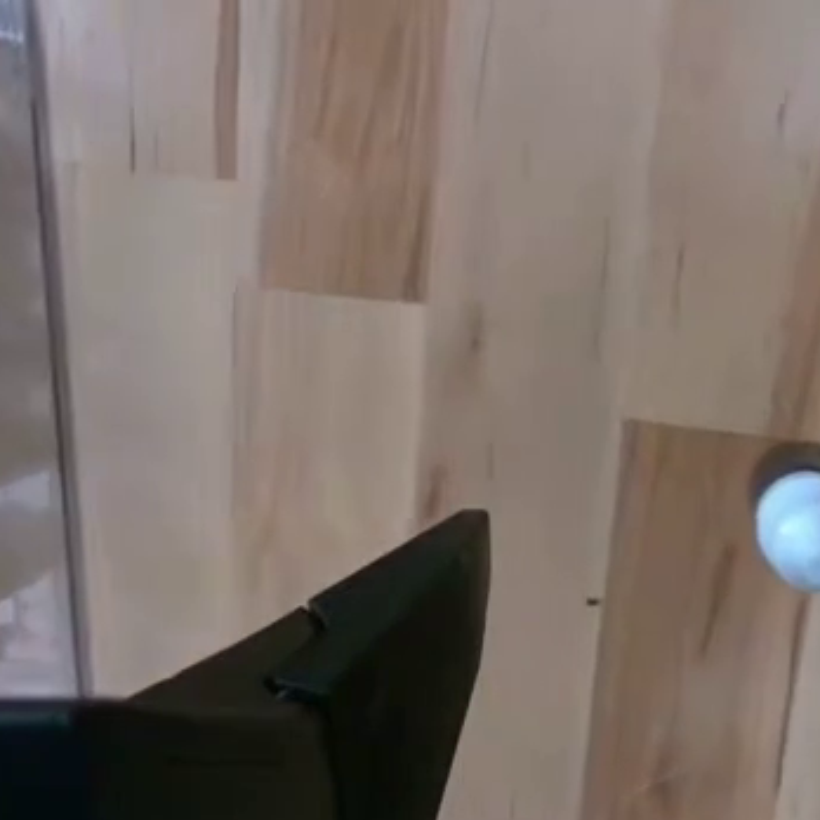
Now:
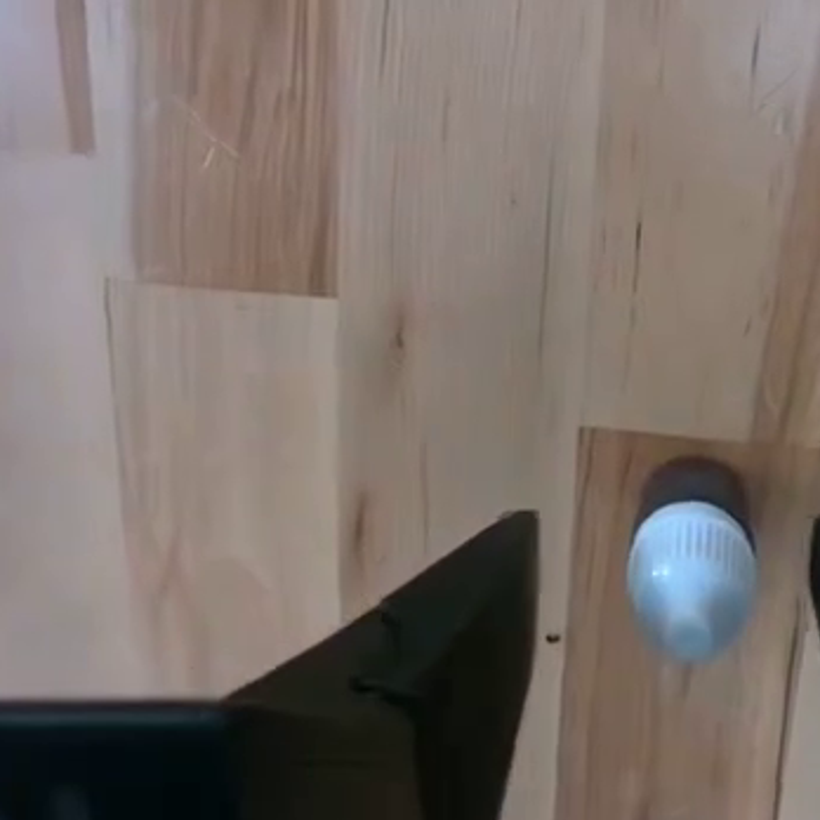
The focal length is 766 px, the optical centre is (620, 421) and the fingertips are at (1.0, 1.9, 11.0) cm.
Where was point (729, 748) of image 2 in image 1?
[740, 710]
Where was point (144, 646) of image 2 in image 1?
[241, 588]
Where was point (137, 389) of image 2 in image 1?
[253, 378]
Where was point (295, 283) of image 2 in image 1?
[392, 292]
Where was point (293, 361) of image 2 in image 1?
[385, 358]
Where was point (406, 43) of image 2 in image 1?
[497, 98]
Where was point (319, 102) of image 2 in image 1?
[422, 144]
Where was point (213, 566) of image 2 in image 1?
[306, 526]
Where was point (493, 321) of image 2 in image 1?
[556, 328]
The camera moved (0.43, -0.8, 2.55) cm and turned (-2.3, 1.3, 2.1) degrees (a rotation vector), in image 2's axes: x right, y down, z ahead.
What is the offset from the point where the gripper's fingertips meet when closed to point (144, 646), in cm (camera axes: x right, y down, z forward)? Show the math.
Same point in image 1: (241, 588)
Lens distortion: small
Corrected for the turn = (241, 588) rotated by (2.3, -1.3, -2.1) degrees = (228, 572)
Disparity in x = 228 - 144 = 84 px
Pixels from centre = 228 - 620 = -392 px
Depth = (focal length * move right - pixels from centre * move ahead) / disparity = (766 * 0.43 - (-392) * 2.55) / 84 = (329.38 - (-999.6)) / 84 = 1328.98 / 84 = 15.8 cm
Right of the camera = (x - centre x) * depth / focal length = (144 - 620) * 15.8 / 766 = -9.8 cm
Down from the camera = (y - centre y) * depth / focal length = (646 - 421) * 15.8 / 766 = 4.6 cm
Offset = (right, down, depth) - fingertips = (-9.8, 4.6, 15.8) - (1.0, 1.9, 11.0) = (-10.8, 2.7, 4.8) cm
Is that point where the fingertips would close? no
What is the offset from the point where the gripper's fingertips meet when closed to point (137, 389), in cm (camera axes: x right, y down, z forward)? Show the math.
Same point in image 1: (253, 378)
Lens distortion: small
Corrected for the turn = (253, 378) rotated by (2.3, -1.3, -2.1) degrees = (228, 360)
Disparity in x = 228 - 137 = 91 px
Pixels from centre = 228 - 620 = -392 px
Depth = (focal length * move right - pixels from centre * move ahead) / disparity = (766 * 0.43 - (-392) * 2.55) / 91 = (329.38 - (-999.6)) / 91 = 1328.98 / 91 = 14.6 cm
Right of the camera = (x - centre x) * depth / focal length = (137 - 620) * 14.6 / 766 = -9.2 cm
Down from the camera = (y - centre y) * depth / focal length = (389 - 421) * 14.6 / 766 = -0.6 cm
Offset = (right, down, depth) - fingertips = (-9.2, -0.6, 14.6) - (1.0, 1.9, 11.0) = (-10.2, -2.5, 3.6) cm
Is that point where the fingertips would close? no
